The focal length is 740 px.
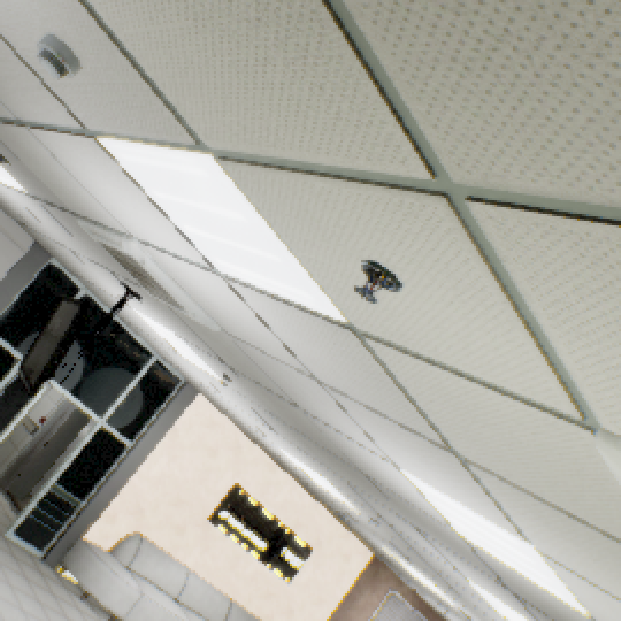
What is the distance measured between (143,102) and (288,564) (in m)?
12.2

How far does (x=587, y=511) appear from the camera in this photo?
9.99 ft

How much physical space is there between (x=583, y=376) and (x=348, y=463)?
184 inches

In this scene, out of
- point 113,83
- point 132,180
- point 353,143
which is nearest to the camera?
point 353,143

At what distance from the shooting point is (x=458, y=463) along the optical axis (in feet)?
12.4

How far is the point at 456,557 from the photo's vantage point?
22.5 ft

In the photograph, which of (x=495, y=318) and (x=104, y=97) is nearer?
(x=495, y=318)

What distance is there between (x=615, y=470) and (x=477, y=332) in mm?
558

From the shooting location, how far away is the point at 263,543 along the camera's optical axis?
1296cm

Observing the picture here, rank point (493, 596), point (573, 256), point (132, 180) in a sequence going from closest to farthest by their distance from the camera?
point (573, 256) < point (132, 180) < point (493, 596)

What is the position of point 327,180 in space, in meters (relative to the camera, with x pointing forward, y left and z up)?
(1.99, -0.03, 0.35)

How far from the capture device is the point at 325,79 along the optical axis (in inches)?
61.6

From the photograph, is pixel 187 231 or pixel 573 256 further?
pixel 187 231

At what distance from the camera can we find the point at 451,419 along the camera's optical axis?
3.20 meters

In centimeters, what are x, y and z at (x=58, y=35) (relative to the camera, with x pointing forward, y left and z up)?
(234, 86, 94)

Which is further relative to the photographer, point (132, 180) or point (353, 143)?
point (132, 180)

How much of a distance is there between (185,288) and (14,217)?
467cm

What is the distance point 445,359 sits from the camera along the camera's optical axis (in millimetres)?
2619

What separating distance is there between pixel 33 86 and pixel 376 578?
13.9m

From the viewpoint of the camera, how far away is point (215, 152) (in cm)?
238

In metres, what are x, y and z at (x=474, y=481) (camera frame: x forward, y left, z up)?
(3.89, -0.77, -0.82)

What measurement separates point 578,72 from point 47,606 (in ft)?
30.8

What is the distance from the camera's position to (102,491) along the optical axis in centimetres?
1067
